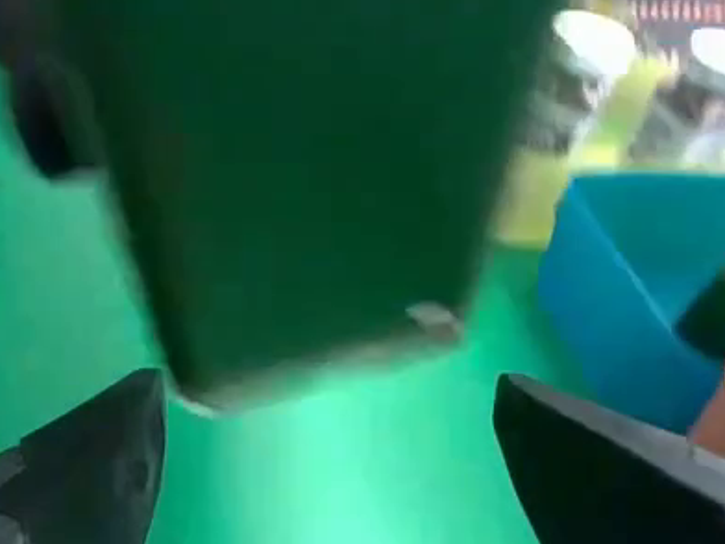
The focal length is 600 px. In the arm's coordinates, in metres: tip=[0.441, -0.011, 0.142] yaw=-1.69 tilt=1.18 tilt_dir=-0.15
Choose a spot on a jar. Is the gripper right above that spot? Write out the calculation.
Jar: pixel (309, 160)
Going straight down, the gripper lands: below the picture
Error right in the picture: about -0.012 m
Error up in the picture: about -0.016 m, after correcting for the viewing angle (in raw pixels, the point is above the landing spot)
Picture right, in the arm's axes = (cos(yaw), sin(yaw)) = (cos(-1.69), sin(-1.69)) = (-0.119, -0.993)
Picture up, in the arm's axes = (-sin(yaw), cos(yaw)) = (0.993, -0.119)
Move = error right * picture right + error up * picture up = -0.012 * (-0.119, -0.993) + (-0.016) * (0.993, -0.119) = (-0.014, 0.014) m
Target = tip + move = (0.441, -0.011) + (-0.014, 0.014) = (0.427, 0.003) m
Distance to move = sqrt((-0.014)^2 + 0.014^2) = 0.01980 m
Lined up (within 0.02 m)? 0.01980 < 0.02, so yes
